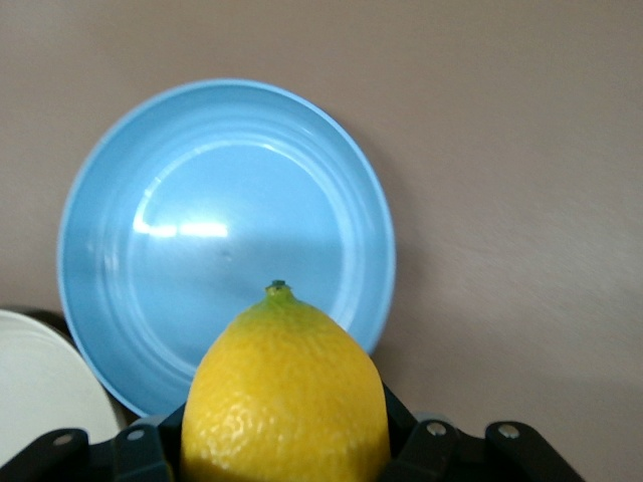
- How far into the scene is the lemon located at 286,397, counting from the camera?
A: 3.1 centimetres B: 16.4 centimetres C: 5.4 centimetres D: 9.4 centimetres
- D
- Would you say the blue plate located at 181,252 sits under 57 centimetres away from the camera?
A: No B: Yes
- B
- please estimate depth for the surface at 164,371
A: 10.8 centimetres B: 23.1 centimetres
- B
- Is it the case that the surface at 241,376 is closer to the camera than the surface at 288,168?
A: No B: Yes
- B
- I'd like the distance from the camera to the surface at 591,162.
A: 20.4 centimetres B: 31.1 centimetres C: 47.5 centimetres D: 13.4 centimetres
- A
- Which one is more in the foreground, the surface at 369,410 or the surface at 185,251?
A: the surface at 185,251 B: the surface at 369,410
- B
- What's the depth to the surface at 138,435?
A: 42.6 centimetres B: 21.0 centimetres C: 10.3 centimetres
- C
